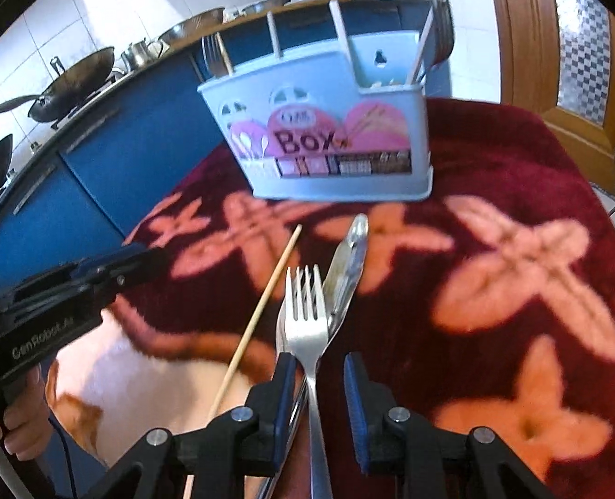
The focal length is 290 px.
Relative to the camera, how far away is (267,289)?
7.76 inches

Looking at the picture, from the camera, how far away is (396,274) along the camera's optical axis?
0.585 feet

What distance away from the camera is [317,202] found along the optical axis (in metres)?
0.264

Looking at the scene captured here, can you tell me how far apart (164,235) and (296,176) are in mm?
170

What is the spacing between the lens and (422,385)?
12.6 cm

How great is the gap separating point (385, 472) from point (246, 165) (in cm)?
28.2

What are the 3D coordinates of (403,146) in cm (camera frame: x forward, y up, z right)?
(20.5, 8.4, 7.4)

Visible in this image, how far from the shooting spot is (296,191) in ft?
0.914

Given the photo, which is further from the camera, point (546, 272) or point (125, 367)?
point (125, 367)

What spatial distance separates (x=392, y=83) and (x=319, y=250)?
16.5 centimetres

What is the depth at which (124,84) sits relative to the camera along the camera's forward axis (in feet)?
1.528

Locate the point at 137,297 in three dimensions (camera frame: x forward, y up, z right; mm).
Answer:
(245, -42, -171)

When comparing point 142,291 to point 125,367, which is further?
point 142,291

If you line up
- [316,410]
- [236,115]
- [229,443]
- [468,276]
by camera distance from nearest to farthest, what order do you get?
[229,443], [316,410], [468,276], [236,115]

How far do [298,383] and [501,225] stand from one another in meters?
0.188

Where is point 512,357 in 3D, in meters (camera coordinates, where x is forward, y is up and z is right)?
(0.116, -0.055, 0.112)

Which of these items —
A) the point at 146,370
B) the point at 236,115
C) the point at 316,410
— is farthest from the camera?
the point at 236,115

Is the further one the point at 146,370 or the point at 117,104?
the point at 117,104

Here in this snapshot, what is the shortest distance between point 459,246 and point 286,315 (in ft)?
0.420

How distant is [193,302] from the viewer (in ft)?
0.707

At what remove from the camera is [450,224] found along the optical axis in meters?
0.198

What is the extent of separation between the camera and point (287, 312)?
0.166m

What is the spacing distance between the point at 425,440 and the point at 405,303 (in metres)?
0.108
